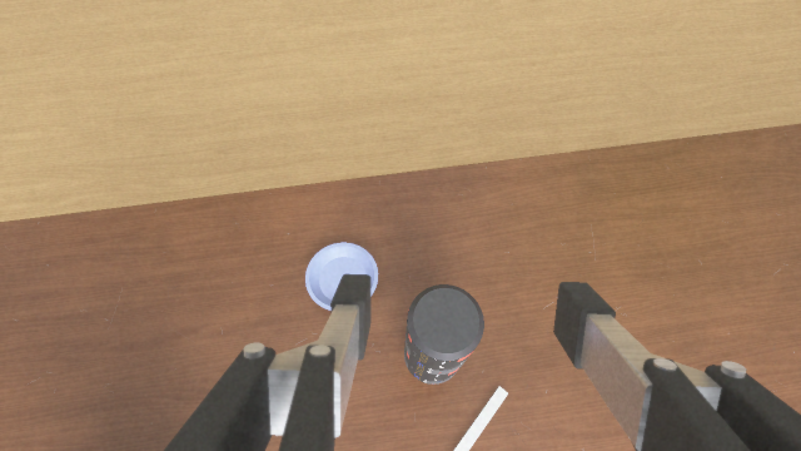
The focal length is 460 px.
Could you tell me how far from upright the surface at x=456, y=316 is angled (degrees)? 90
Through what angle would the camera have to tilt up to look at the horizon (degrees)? 64
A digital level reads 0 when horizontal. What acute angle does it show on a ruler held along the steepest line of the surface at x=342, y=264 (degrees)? 0
